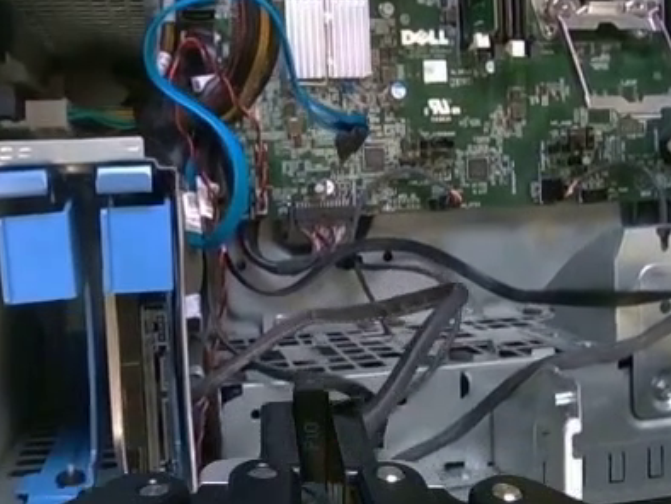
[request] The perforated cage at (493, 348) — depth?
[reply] 0.312 meters.
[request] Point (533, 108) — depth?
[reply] 0.383 meters.
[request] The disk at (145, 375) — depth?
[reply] 0.208 meters.
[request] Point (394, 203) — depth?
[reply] 0.364 meters.
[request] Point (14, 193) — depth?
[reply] 0.184 meters.
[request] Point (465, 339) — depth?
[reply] 0.339 meters.
